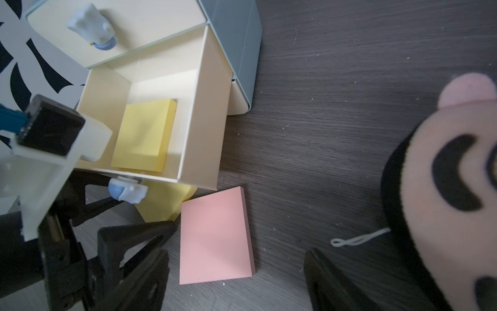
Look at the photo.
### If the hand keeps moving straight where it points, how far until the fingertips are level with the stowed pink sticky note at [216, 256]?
Around 4.7 cm

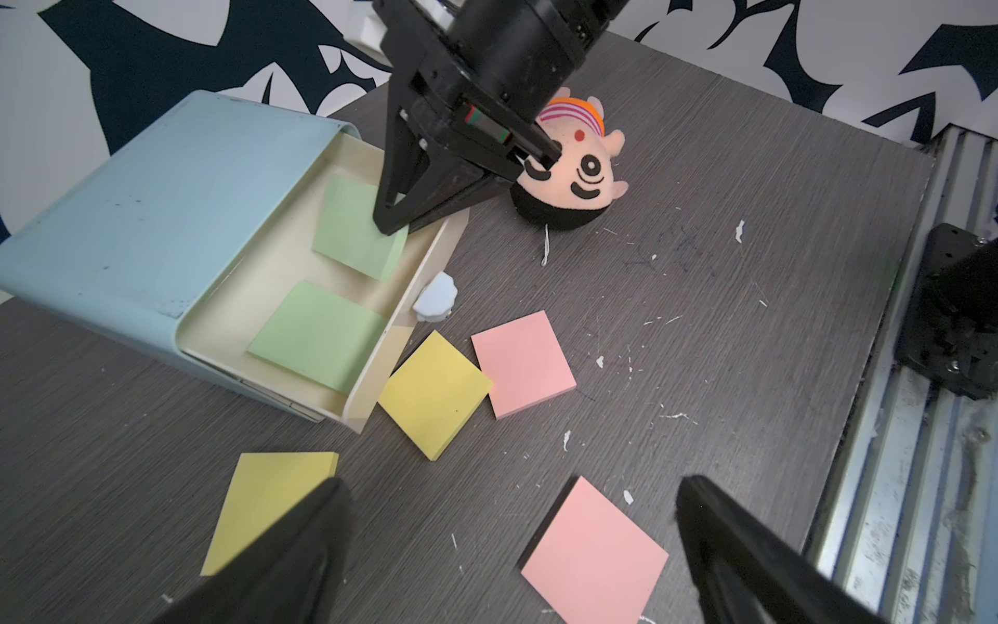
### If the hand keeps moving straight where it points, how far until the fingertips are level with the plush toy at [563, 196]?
Around 29.1 cm

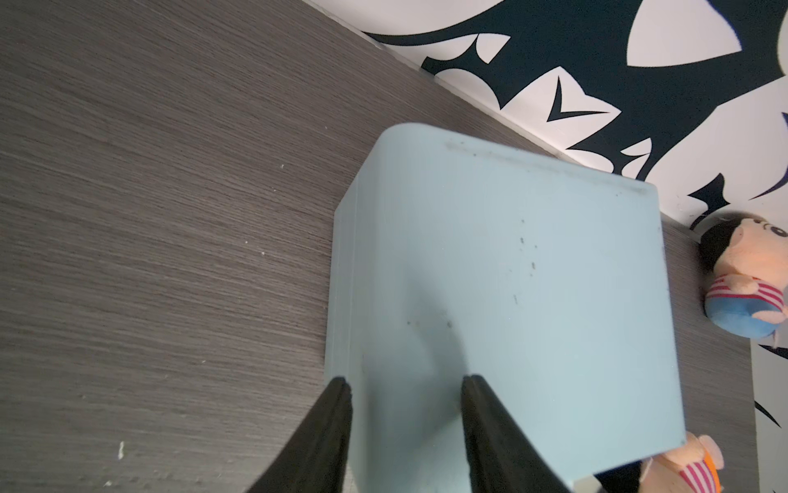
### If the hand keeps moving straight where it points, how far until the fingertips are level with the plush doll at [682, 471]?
Around 8.9 cm

